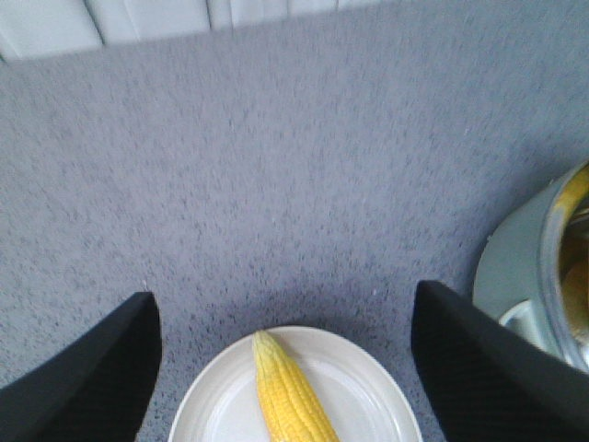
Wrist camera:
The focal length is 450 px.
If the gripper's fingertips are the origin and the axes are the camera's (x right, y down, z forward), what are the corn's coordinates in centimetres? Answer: [0.9, 13.2, 22.1]
